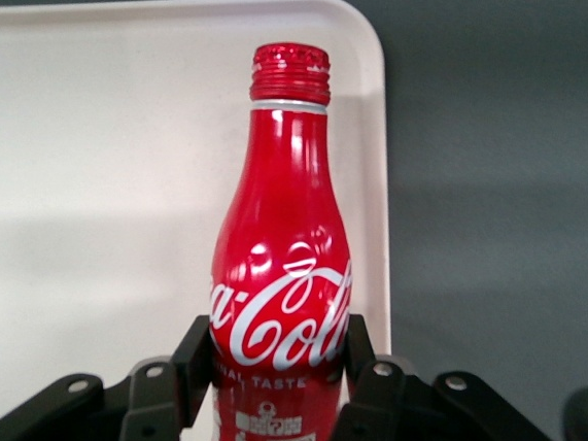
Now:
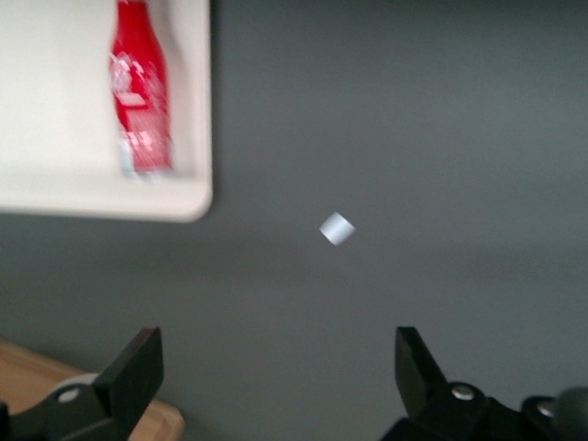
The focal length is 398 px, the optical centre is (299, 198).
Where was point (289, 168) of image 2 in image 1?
[533, 376]
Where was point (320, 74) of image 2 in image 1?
[583, 203]
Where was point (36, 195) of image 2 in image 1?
out of view
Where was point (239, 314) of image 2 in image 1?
out of view
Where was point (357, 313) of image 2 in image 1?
out of view
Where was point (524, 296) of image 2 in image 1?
out of view
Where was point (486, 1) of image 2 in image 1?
out of view
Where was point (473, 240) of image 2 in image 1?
out of view
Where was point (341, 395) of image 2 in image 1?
out of view
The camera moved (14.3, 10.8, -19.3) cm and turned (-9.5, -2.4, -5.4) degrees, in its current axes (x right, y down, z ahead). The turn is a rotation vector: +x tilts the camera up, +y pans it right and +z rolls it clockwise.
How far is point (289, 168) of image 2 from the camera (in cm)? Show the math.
Same point in image 1: (533, 376)
Lens distortion: small
Without the rotation = (533, 376) rotated by (9.5, 2.4, 5.4) degrees = (526, 326)
Disparity in x = 526 - 289 = 237 px
Pixels from centre = 526 - 299 = 227 px
Depth = (focal length × move right - pixels from centre × move ahead) / disparity = (398 × 14.3 - 227 × (-19.3)) / 237 = (5691.4 - (-4381.1)) / 237 = 10072.5 / 237 = 42.5 cm
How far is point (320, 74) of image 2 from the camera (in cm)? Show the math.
Same point in image 1: (583, 203)
Lens distortion: small
Without the rotation = (583, 203) rotated by (9.5, 2.4, 5.4) degrees = (612, 164)
Disparity in x = 612 - 320 = 292 px
Pixels from centre = 612 - 299 = 313 px
Depth = (focal length × move right - pixels from centre × move ahead) / disparity = (398 × 14.3 - 313 × (-19.3)) / 292 = (5691.4 - (-6040.9)) / 292 = 11732.3 / 292 = 40.2 cm
